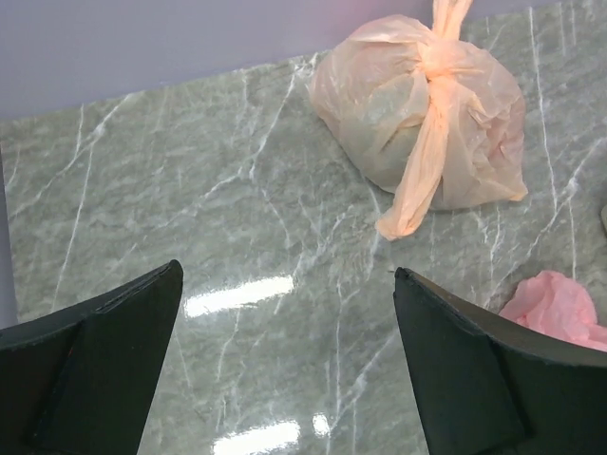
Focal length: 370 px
the surface at [581, 126] depth (from camera) ... 50.9 cm
camera range to the surface at [596, 208] ... 48.7 cm
camera depth of the surface at [279, 367] ... 44.3 cm
estimated 3D distance, the surface at [329, 323] to the surface at [518, 127] ... 30.9 cm
the surface at [518, 127] depth from viewpoint ... 40.6 cm
